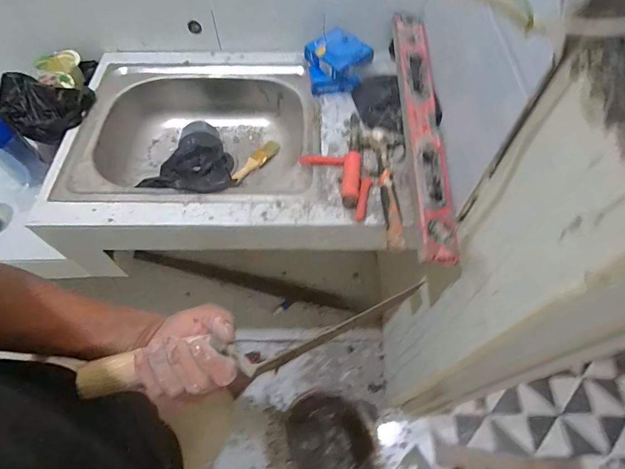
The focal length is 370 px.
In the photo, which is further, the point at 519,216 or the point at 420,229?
the point at 420,229

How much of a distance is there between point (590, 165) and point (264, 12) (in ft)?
2.74

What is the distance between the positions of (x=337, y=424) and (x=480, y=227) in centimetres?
91.8

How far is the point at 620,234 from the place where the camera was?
310 mm

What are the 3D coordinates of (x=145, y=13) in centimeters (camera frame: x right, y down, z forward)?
(-36.0, -47.8, 79.7)

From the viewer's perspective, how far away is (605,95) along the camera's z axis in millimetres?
334

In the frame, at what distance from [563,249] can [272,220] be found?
43.0 cm

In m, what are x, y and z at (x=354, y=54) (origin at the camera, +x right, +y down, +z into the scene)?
(0.089, -0.383, 0.786)

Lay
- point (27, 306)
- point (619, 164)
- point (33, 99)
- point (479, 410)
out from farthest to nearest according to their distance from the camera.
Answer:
point (479, 410) > point (33, 99) > point (27, 306) > point (619, 164)

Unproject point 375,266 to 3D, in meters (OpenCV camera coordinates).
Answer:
(0.242, 0.124, 1.424)

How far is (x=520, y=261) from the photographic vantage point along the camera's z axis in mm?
466

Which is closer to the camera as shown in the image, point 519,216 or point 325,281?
point 519,216

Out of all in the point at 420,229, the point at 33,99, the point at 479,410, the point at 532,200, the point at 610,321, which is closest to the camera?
the point at 610,321

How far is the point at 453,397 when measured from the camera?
0.85 m

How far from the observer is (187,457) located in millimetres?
741

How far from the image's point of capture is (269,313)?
1431 mm

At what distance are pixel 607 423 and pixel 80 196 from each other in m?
1.74

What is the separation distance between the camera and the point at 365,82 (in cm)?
78.5

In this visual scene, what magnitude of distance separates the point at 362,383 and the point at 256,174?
0.85 m

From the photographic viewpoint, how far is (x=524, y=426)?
131.7 centimetres

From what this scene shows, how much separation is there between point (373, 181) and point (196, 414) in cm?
60.3

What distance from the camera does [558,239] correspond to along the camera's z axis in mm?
391

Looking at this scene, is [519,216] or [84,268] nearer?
[519,216]
